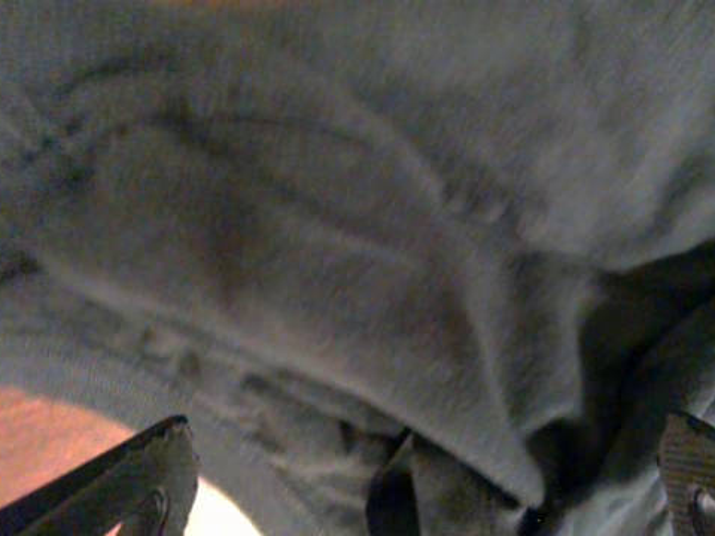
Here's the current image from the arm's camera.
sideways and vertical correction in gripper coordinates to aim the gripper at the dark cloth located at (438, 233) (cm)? 0.3 right / 2.2 up
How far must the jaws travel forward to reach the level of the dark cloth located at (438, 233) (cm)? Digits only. 5.5
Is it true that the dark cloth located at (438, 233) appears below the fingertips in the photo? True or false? False
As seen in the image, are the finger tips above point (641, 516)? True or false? True
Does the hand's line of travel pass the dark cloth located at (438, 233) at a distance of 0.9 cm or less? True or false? False
